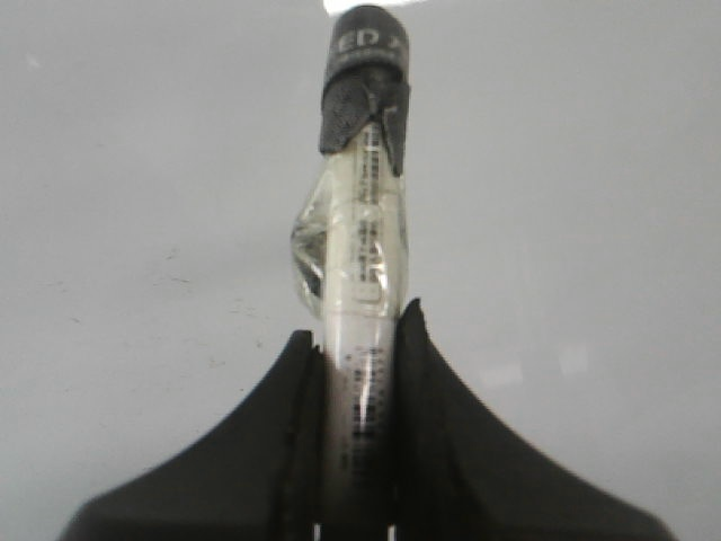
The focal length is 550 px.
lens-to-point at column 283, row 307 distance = 29.3 cm
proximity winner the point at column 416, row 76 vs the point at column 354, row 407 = the point at column 354, row 407
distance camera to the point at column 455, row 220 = 28.7 cm
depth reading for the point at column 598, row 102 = 27.3 cm
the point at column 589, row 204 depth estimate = 29.2 cm
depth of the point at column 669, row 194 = 29.5 cm
